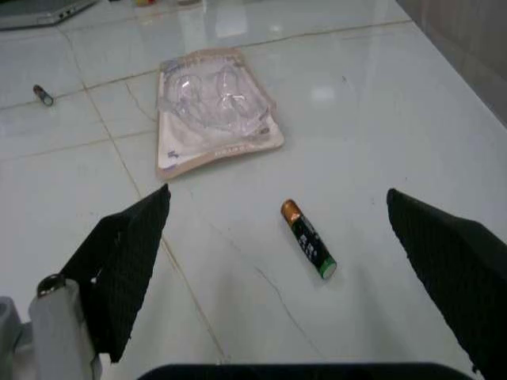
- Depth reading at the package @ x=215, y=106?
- Its depth is about 9.5 in.
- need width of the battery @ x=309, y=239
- Around 0.4 in across.
